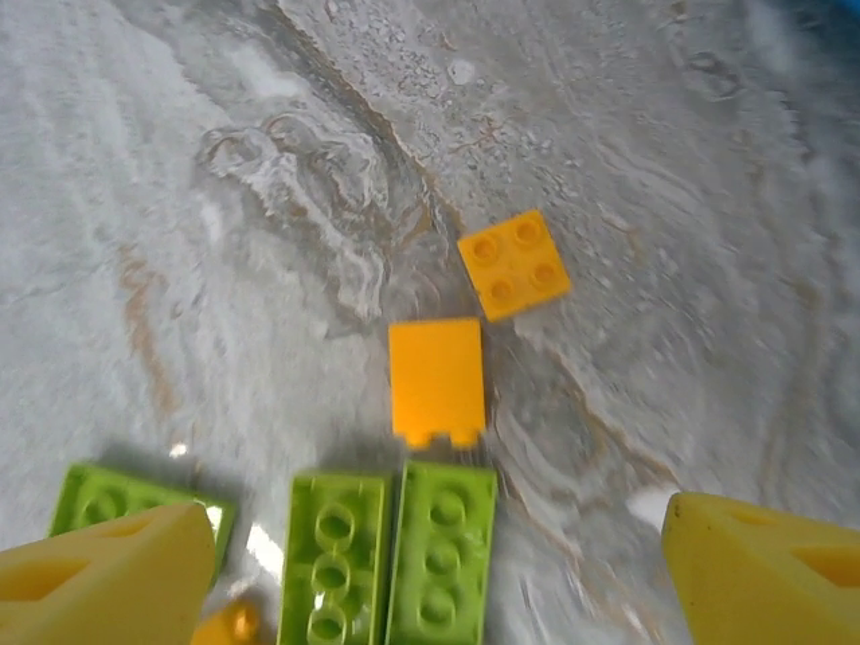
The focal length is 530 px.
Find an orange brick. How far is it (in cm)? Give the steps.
Pixel: (512, 261)
Edges: (472, 282), (555, 248)
Size in the image = sqrt((555 - 472)^2 + (282 - 248)^2) = 90 px
True size: about 3.2 cm
Distance from the camera = focal length * true size / size in the image = 530 * 3.2 / 90 = 18.8 cm
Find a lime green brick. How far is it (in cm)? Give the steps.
Pixel: (437, 601)
Edges: (395, 552), (487, 561)
Size in the image = sqrt((487 - 395)^2 + (561 - 552)^2) = 92 px
True size: about 3.1 cm
Distance from the camera = focal length * true size / size in the image = 530 * 3.1 / 92 = 17.9 cm
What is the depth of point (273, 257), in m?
0.21
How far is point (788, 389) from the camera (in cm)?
18.0
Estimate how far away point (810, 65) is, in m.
0.19
